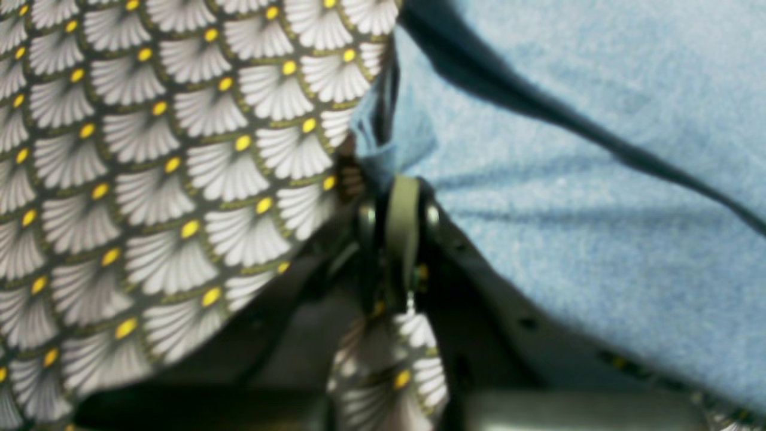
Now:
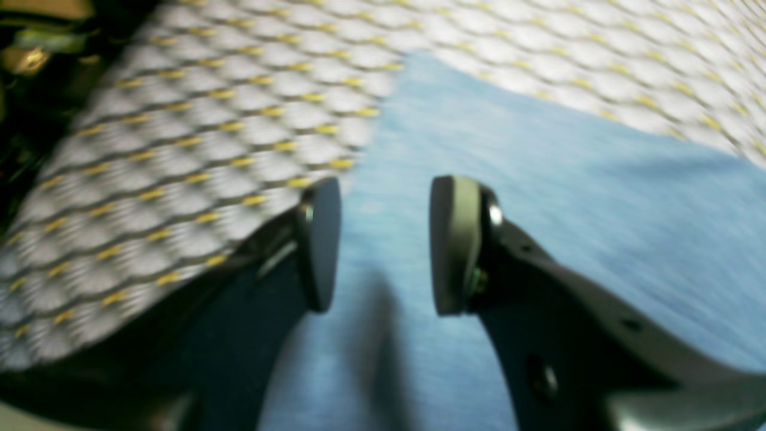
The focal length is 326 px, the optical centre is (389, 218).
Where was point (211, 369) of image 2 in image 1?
on the gripper
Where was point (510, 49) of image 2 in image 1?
out of view
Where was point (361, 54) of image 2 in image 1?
out of view
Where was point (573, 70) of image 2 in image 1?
out of view
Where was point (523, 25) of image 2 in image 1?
out of view
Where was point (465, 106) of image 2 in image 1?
out of view
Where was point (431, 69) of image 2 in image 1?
out of view
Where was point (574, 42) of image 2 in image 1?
out of view
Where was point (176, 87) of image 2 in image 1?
out of view
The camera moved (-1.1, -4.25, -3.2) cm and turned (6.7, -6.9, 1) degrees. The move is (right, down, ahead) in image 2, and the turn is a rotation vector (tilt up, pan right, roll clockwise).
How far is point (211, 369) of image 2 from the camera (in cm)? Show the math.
Same point in image 1: it moves with the camera, so can't triangulate
Estimated depth ≈ 6.0 cm
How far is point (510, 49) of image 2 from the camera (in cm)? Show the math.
Same point in image 1: out of view, so can't triangulate
Estimated depth ≈ 22.0 cm
